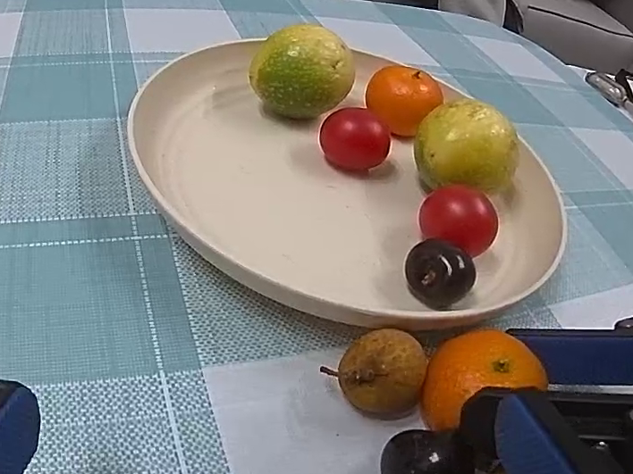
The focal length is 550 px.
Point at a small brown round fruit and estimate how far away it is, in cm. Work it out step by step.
Position in the image: (383, 367)
Edges: (350, 403), (419, 344)
Size in the image = √((419 − 350)² + (403 − 344)²) = 91 px
True size ≈ 2.7 cm
Distance = focal length × true size ÷ size in the image = 550 × 2.7 ÷ 91 = 16.3 cm
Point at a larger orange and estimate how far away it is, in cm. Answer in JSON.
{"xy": [483, 359], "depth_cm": 14.8}
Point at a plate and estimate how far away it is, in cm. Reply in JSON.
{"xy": [244, 186], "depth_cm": 23.0}
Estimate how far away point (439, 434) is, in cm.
13.8
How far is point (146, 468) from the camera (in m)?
0.139
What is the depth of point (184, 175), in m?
0.228
